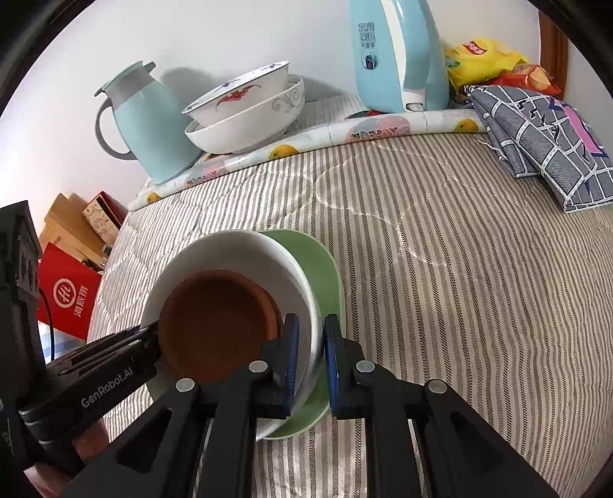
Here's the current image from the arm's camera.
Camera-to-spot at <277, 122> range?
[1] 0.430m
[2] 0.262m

2

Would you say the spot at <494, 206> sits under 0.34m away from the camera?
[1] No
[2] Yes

2

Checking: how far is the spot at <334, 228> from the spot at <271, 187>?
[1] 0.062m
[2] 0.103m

2

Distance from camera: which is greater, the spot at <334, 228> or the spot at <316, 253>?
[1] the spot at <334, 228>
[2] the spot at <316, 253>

1

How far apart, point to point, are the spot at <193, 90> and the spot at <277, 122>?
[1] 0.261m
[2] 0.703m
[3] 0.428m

1

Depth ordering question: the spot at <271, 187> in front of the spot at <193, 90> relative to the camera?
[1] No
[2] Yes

2

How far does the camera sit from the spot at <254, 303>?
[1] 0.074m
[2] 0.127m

2

